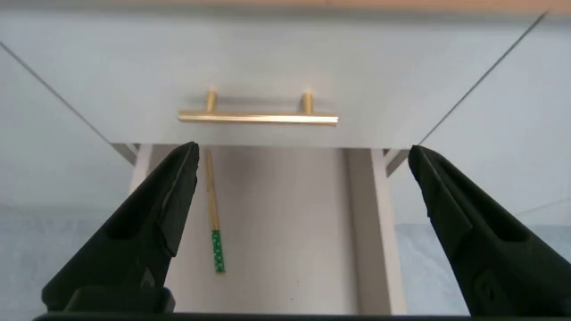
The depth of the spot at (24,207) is 26in.
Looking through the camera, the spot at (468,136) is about 16in away.
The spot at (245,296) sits 19in from the camera.
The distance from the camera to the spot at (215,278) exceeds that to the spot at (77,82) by 9in.
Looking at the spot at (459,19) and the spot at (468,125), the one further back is the spot at (468,125).
